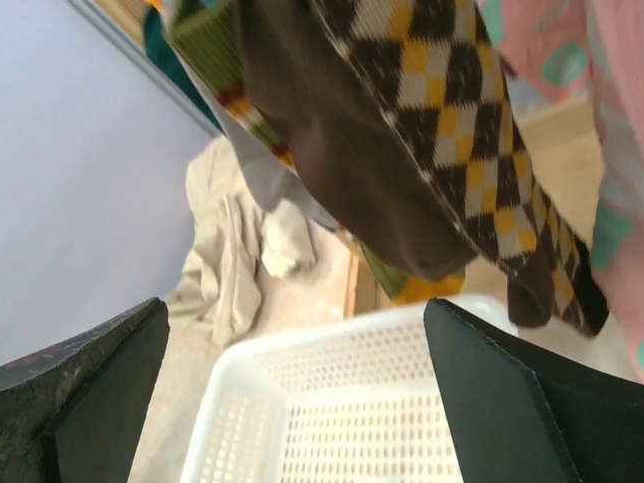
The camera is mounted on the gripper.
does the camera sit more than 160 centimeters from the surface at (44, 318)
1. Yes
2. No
2
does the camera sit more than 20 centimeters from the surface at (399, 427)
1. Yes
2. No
1
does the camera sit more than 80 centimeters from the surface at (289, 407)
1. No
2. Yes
1
